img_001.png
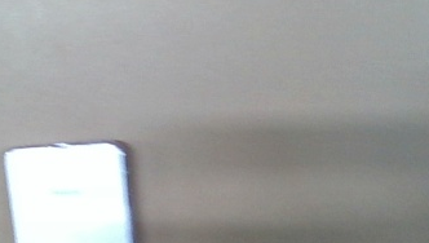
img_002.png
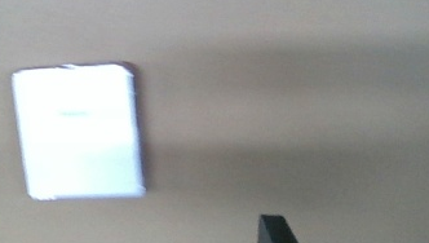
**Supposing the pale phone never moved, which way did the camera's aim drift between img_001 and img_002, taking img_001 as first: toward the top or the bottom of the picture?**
the bottom

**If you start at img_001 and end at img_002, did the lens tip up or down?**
down

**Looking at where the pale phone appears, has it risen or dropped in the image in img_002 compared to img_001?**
risen

